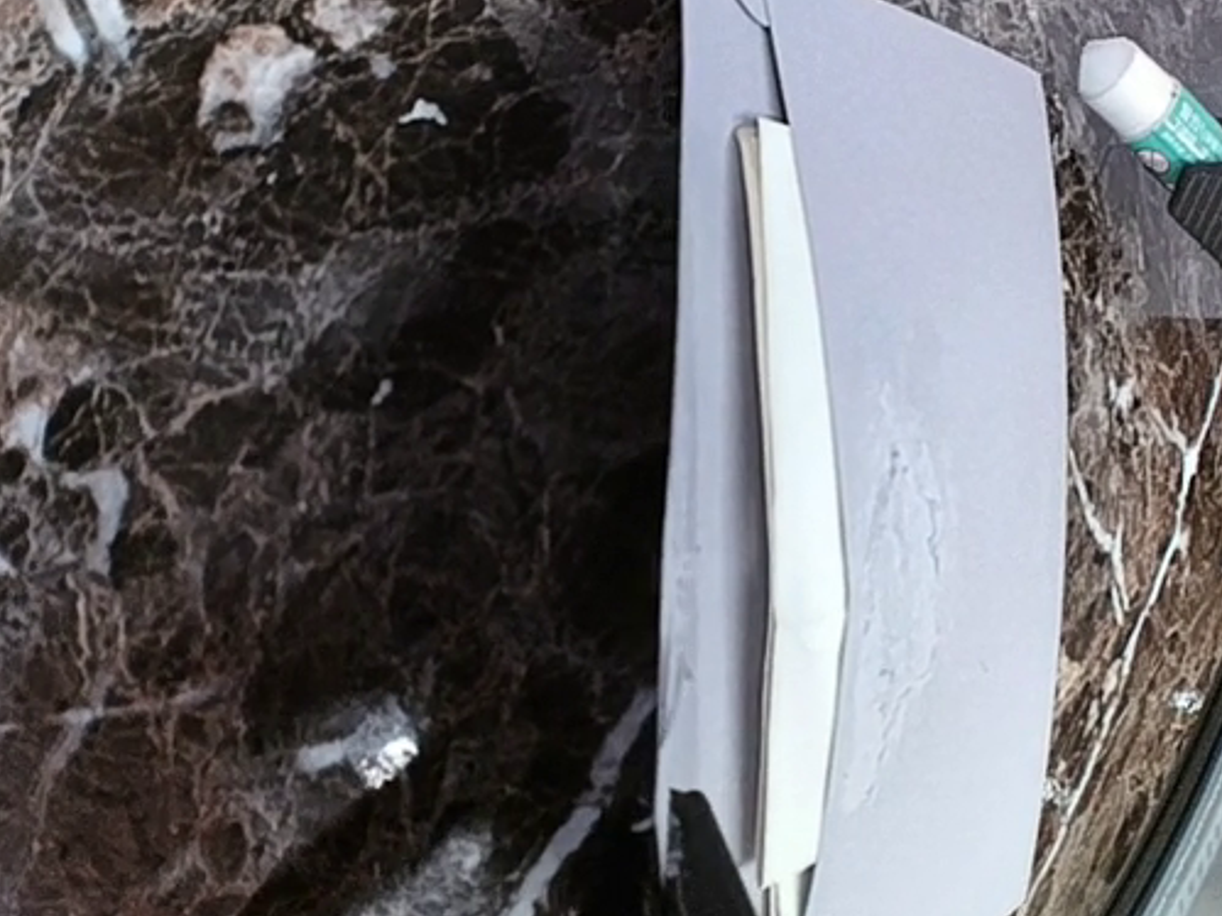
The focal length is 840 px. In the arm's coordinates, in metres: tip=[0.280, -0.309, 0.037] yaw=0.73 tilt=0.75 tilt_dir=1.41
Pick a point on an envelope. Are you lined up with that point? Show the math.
Envelope: pixel (919, 131)
Spot straight below the gripper: (567, 763)
Error right in the picture ≈ 0.079 m
Error up in the picture ≈ 0.105 m
Picture right, in the arm's axes = (cos(yaw), sin(yaw)) = (cos(0.73), sin(0.73)) = (0.745, 0.667)
Picture up, in the arm's axes = (-sin(yaw), cos(yaw)) = (-0.667, 0.745)
Move = error right × picture right + error up × picture up = 0.079 × (0.745, 0.667) + 0.105 × (-0.667, 0.745) = (-0.011, 0.131) m
New position = tip + move = (0.280, -0.309) + (-0.011, 0.131) = (0.269, -0.178) m
Distance to move = √((-0.011)² + 0.131²) = 0.131 m
Lined up (within 0.02 m)? 0.131 ≥ 0.02, so no
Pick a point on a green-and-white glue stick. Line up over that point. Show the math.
Green-and-white glue stick: pixel (1152, 113)
Spot straight below the gripper: (567, 763)
Error right in the picture ≈ 0.148 m
Error up in the picture ≈ 0.121 m
Picture right, in the arm's axes = (cos(yaw), sin(yaw)) = (cos(0.73), sin(0.73)) = (0.745, 0.667)
Picture up, in the arm's axes = (-sin(yaw), cos(yaw)) = (-0.667, 0.745)
Move = error right × picture right + error up × picture up = 0.148 × (0.745, 0.667) + 0.121 × (-0.667, 0.745) = (0.030, 0.189) m
New position = tip + move = (0.280, -0.309) + (0.030, 0.189) = (0.310, -0.120) m
Distance to move = √(0.030² + 0.189²) = 0.191 m
Lined up to begin with (within 0.02 m)? 0.191 ≥ 0.02, so no
